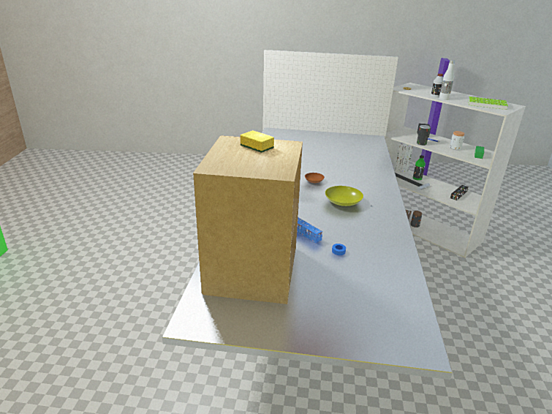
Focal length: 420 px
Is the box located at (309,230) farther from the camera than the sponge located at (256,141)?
yes
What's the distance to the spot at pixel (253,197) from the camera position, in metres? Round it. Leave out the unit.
1.2
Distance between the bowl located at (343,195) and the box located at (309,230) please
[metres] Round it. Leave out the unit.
0.4
